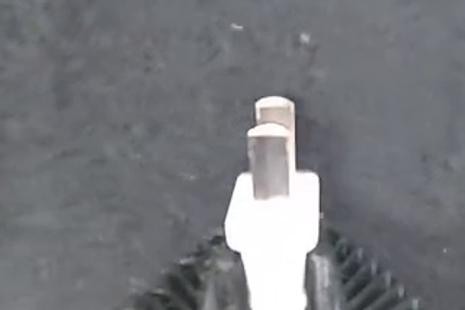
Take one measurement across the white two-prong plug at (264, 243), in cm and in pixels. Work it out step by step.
Actual span ≈ 1.5 cm
Opposite edges: (227, 243), (317, 243)
Span in pixels = 317 - 227 = 90 px
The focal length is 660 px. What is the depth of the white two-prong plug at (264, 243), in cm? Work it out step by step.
Distance from the camera = focal length · actual span / span in pixels = 660 · 1.5 / 90 = 11.0 cm
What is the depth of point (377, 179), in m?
0.120
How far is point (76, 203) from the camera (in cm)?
11.9
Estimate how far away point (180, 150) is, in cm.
11.6
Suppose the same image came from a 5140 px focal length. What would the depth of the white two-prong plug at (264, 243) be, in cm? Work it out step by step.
Distance from the camera = focal length · actual span / span in pixels = 5140 · 1.5 / 90 = 85.7 cm
